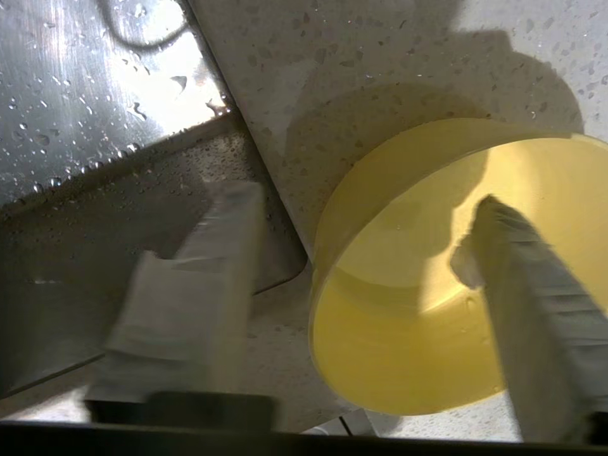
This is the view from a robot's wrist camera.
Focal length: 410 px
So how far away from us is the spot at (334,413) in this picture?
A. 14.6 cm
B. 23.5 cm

B.

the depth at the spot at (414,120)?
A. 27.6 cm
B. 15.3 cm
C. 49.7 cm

B.

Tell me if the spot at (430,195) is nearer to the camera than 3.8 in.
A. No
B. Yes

A.

